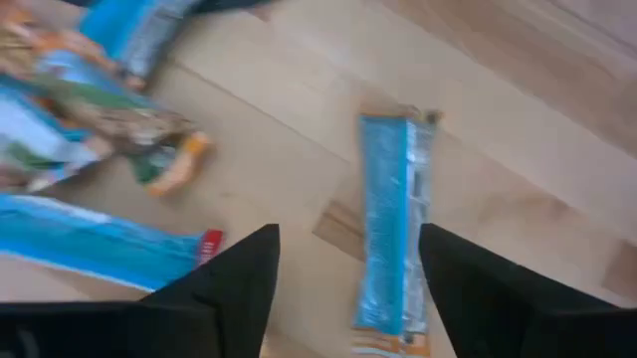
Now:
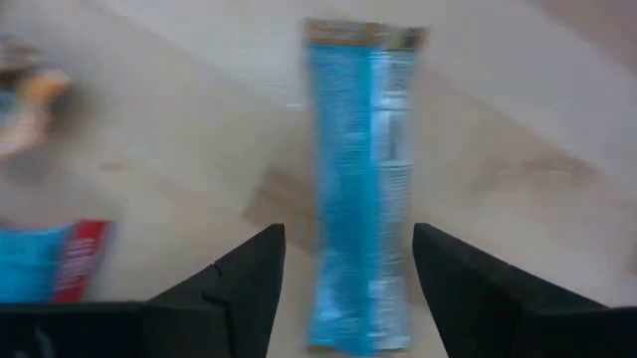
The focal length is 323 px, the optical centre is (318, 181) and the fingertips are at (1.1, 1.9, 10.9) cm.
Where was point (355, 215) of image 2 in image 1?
[392, 233]
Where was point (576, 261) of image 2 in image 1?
[558, 275]
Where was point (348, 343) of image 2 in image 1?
[384, 324]
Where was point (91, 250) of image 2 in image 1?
[211, 250]
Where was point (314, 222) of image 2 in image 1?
[362, 239]
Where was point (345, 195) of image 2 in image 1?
[386, 221]
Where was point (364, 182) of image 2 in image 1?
[399, 212]
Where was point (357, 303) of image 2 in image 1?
[392, 295]
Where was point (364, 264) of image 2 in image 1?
[399, 267]
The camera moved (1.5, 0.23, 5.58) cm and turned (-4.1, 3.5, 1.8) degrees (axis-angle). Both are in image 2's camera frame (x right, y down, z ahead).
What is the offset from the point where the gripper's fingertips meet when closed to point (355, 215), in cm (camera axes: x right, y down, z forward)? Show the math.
Match in image 1: (392, 233)
Lens distortion: small
Without the rotation = (392, 233) rotated by (4.1, -3.5, -1.8) degrees = (372, 207)
Parallax in x = 372 - 355 = 17 px
Pixels from centre = 372 - 318 = 54 px
Depth = (focal length * move right - pixels from centre * move ahead) / parallax = (323 * 1.5 - 54 * 5.58) / 17 = (484.5 - 301.32) / 17 = 183.18 / 17 = 10.8 cm
Right of the camera = (x - centre x) * depth / focal length = (355 - 318) * 10.8 / 323 = 1.2 cm
Down from the camera = (y - centre y) * depth / focal length = (215 - 181) * 10.8 / 323 = 1.1 cm
From the fingertips = (right, down, depth) - fingertips = (1.2, 1.1, 10.8) - (1.1, 1.9, 10.9) = (0.1, -0.8, -0.1) cm
Would the fingertips close on that exact spot? yes
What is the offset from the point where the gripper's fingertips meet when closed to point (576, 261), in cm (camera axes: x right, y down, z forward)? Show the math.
Match in image 1: (558, 275)
Lens distortion: small
Without the rotation = (558, 275) rotated by (4.1, -3.5, -1.8) degrees = (527, 240)
Parallax in x = 527 - 576 = -49 px
Pixels from centre = 527 - 318 = 209 px
Depth = (focal length * move right - pixels from centre * move ahead) / parallax = (323 * 1.5 - 209 * 5.58) / (-49) = (484.5 - 1166.22) / (-49) = -681.72 / (-49) = 13.9 cm
Right of the camera ~ 11.3 cm
Down from the camera ~ 3.5 cm
From the fingertips = (right, down, depth) - fingertips = (11.3, 3.5, 13.9) - (1.1, 1.9, 10.9) = (10.2, 1.6, 3.0) cm
Would the fingertips close on that exact spot? no
